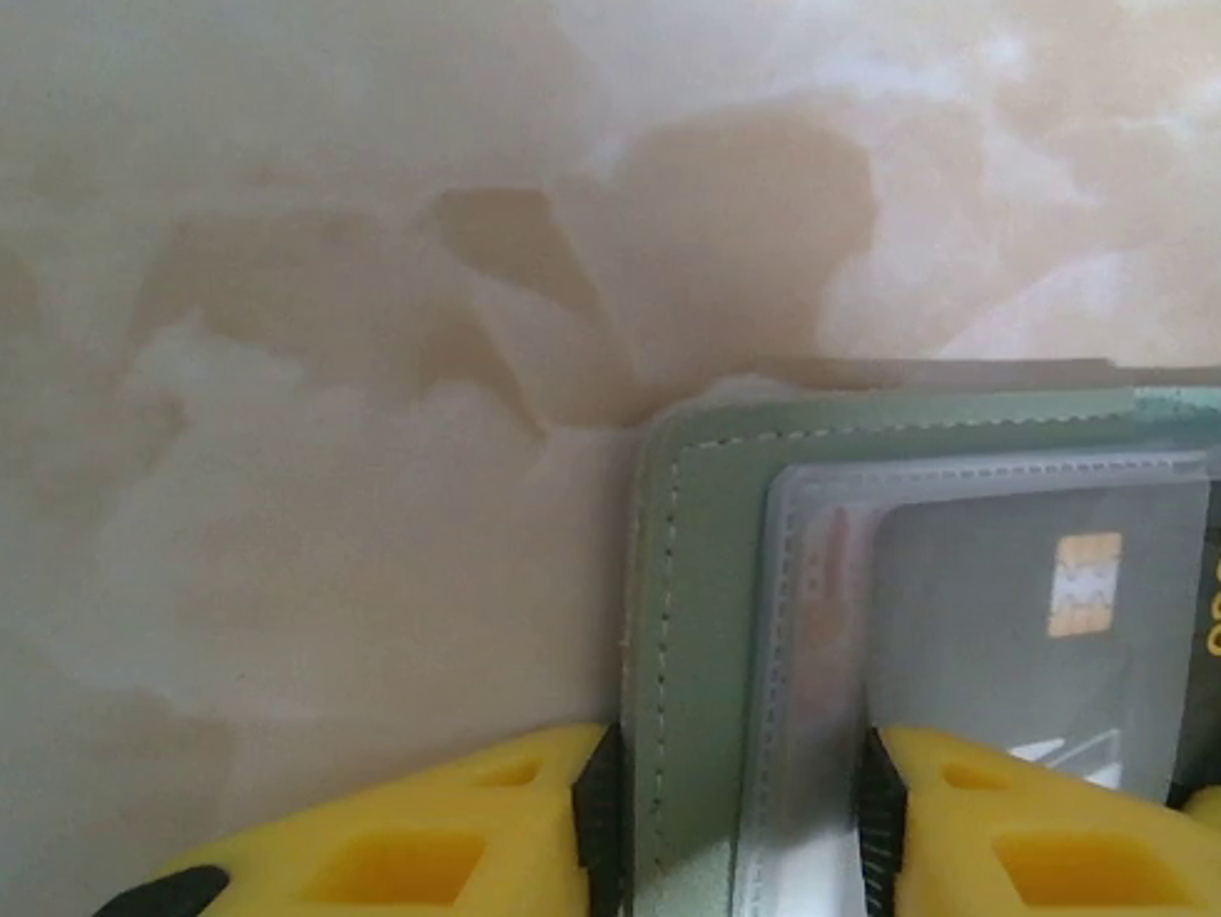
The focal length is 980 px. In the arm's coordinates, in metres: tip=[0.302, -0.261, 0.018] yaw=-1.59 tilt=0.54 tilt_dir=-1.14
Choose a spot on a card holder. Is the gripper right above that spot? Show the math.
Card holder: at (703, 551)
Going straight down, the gripper lands at: (744, 769)
Gap right in the picture ≈ -0.004 m
Gap up in the picture ≈ 0.023 m
Picture right, in the arm's axes = (cos(yaw), sin(yaw)) = (cos(-1.59), sin(-1.59)) = (-0.019, -1.000)
Picture up, in the arm's axes = (-sin(yaw), cos(yaw)) = (1.000, -0.019)
Move = gap right × picture right + gap up × picture up = -0.004 × (-0.019, -1.000) + 0.023 × (1.000, -0.019) = (0.023, 0.004) m
New position = tip + move = (0.302, -0.261) + (0.023, 0.004) = (0.325, -0.257) m
Length of the move = √(0.023² + 0.004²) = 0.023 m
Lined up (within 0.02 m)? 0.023 ≥ 0.02, so no
